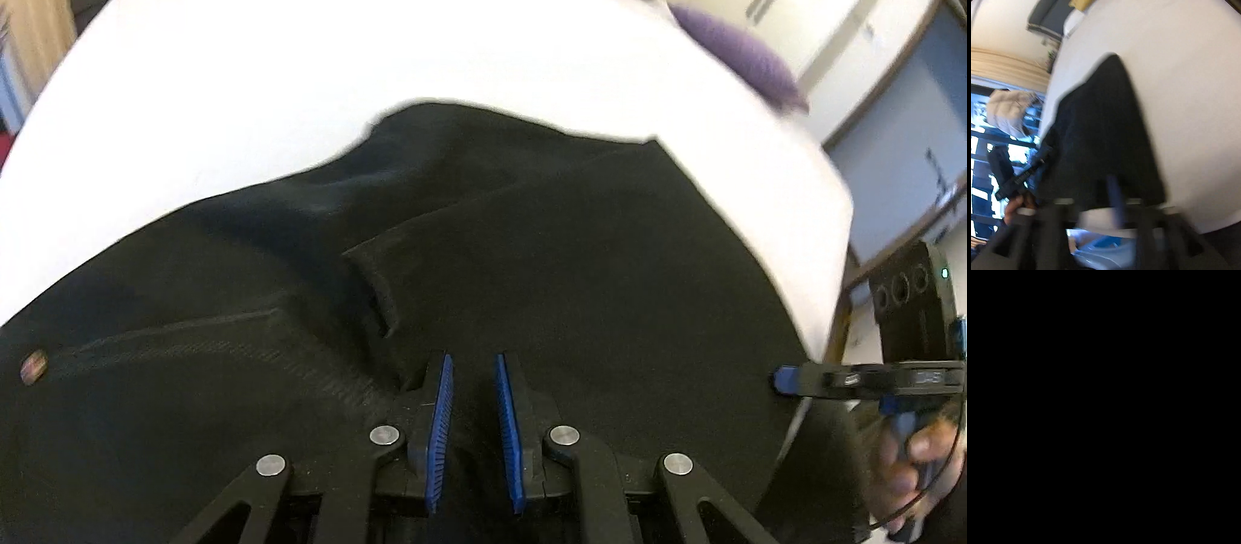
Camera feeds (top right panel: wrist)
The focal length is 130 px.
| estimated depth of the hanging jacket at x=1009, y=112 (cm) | 99.1 |
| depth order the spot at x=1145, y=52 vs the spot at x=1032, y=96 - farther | spot at x=1032, y=96 |
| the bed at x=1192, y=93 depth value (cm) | 8.8 |
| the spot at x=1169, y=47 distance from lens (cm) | 11.4 |
